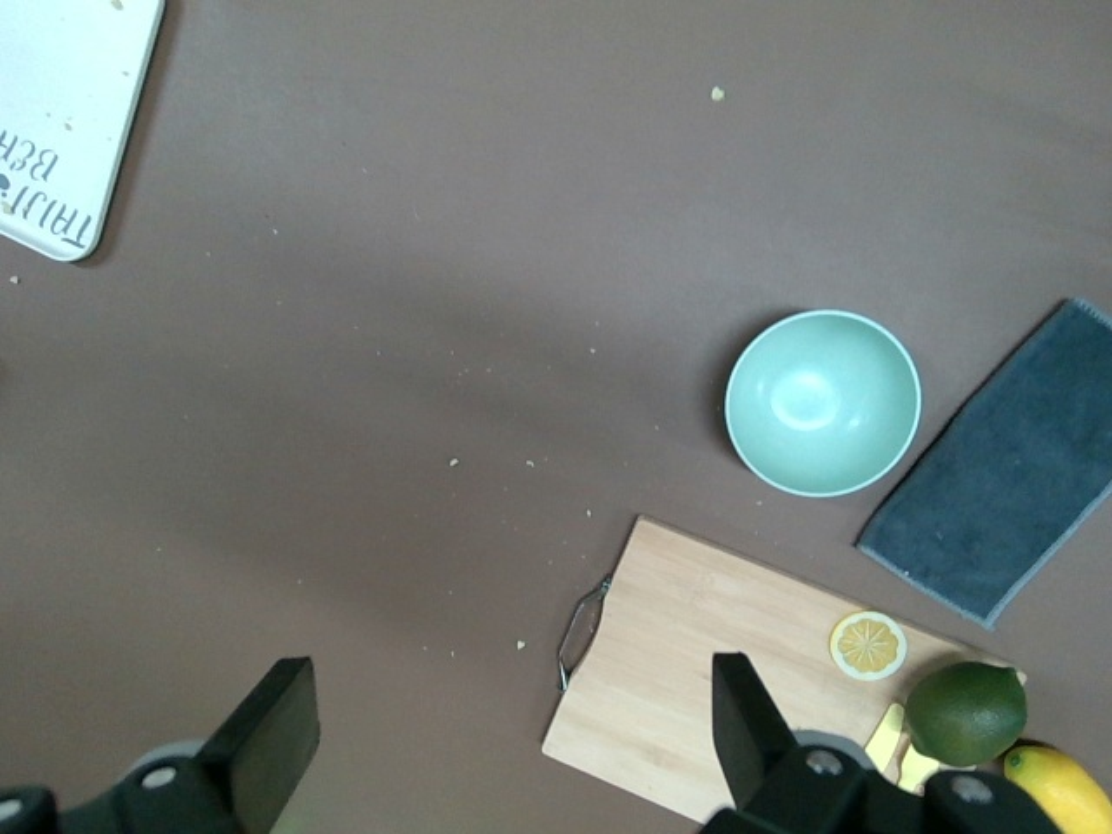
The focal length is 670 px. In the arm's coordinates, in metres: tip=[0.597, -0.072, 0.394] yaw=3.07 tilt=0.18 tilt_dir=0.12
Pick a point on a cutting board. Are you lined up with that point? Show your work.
Cutting board: at (688, 600)
Spot straight below the gripper: (625, 420)
Offset right in the picture ≈ 0.054 m
Offset up in the picture ≈ -0.148 m
Picture right, in the arm's axes = (cos(yaw), sin(yaw)) = (cos(3.07), sin(3.07)) = (-0.997, 0.072)
Picture up, in the arm's axes = (-sin(yaw), cos(yaw)) = (-0.072, -0.997)
Move = offset right × picture right + offset up × picture up = 0.054 × (-0.997, 0.072) + (-0.148) × (-0.072, -0.997) = (-0.043, 0.151) m
New position = tip + move = (0.597, -0.072) + (-0.043, 0.151) = (0.554, 0.079) m
Distance to move = √((-0.043)² + 0.151²) = 0.157 m
Lined up (within 0.02 m)? 0.157 ≥ 0.02, so no
